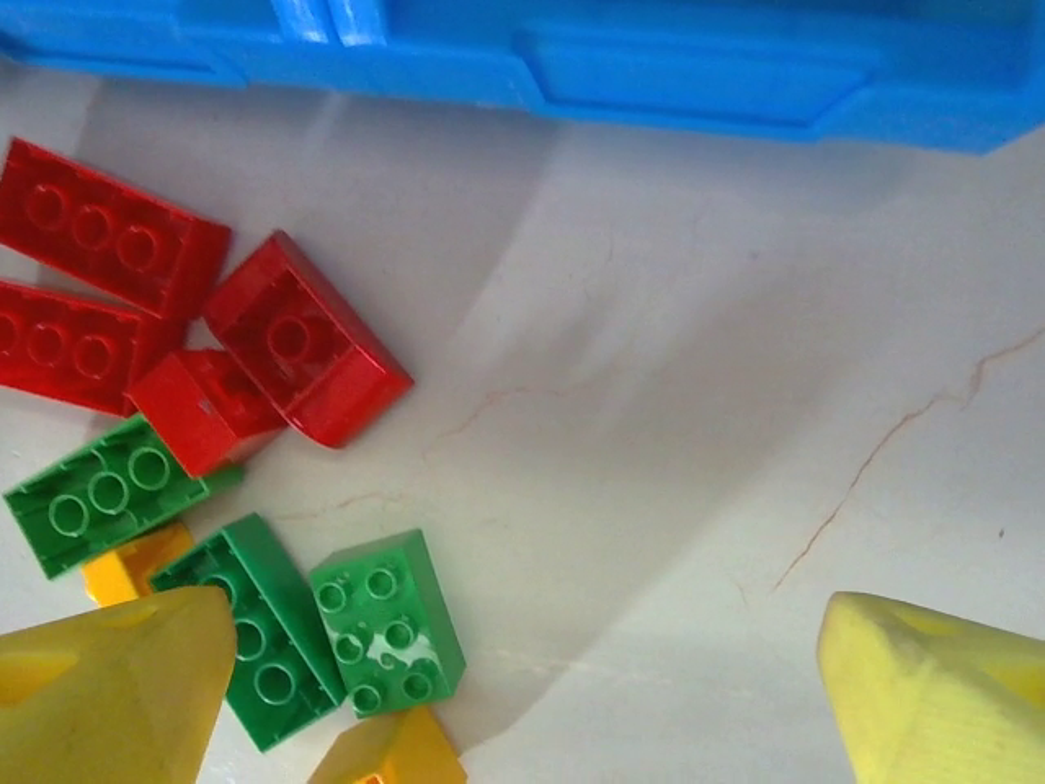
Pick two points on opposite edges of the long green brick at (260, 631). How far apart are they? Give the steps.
True size ≈ 6.2 cm
Edges: (203, 542), (316, 718)
Size in the image = √((316 - 203)² + (718 - 542)²) = 209 px
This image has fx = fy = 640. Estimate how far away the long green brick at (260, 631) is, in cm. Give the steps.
Depth = focal length × true size / size in the image = 640 × 6.2 / 209 = 19.0 cm
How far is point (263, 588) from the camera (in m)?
0.19
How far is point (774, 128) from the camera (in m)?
0.15
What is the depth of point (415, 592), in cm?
18.5
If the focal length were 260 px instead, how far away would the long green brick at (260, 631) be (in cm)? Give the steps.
Depth = focal length × true size / size in the image = 260 × 6.2 / 209 = 7.7 cm
